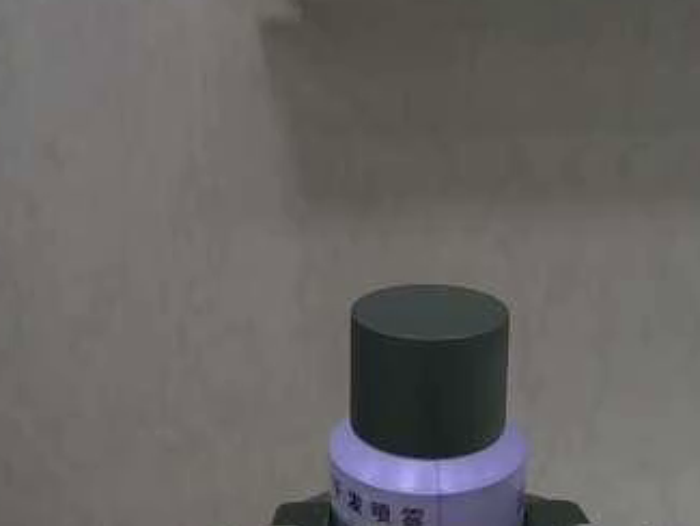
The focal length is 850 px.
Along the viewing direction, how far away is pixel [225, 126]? Depth: 53.6 centimeters.
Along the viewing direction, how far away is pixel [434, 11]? Depth: 50.8 centimeters.
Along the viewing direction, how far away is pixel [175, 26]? Depth: 52.7 centimeters.
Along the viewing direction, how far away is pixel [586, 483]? Depth: 54.7 centimeters.
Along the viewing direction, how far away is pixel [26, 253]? Depth: 56.6 centimeters.
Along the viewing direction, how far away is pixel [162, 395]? Depth: 57.7 centimeters.
